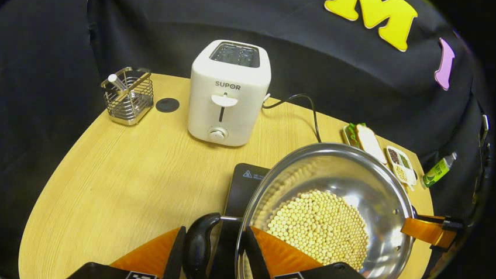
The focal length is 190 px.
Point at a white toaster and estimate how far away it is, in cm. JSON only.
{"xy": [230, 76], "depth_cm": 22.2}
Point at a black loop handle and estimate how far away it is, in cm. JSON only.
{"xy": [196, 251], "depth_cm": 12.2}
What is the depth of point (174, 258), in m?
0.095
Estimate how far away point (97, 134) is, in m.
0.294
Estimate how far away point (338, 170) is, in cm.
21.8
